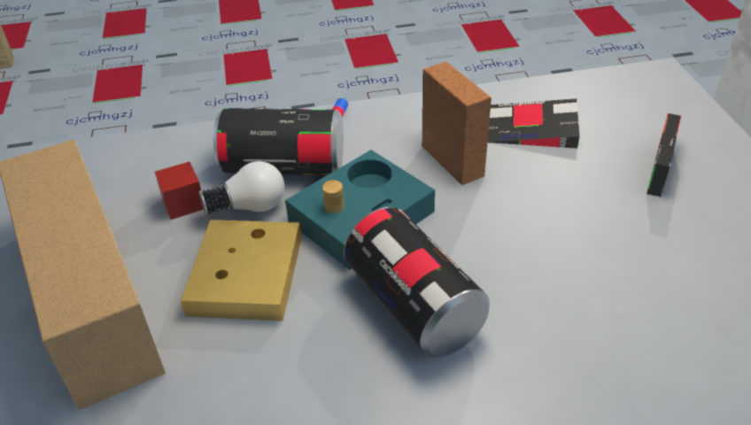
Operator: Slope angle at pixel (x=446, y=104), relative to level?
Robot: 90°.
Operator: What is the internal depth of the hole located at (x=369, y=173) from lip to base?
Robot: 19 mm.
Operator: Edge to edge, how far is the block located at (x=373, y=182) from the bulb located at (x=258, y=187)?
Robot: 13 mm.
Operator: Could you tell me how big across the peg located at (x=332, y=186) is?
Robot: 18 mm.
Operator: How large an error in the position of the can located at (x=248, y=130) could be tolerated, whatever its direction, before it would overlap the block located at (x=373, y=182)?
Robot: 6 mm.
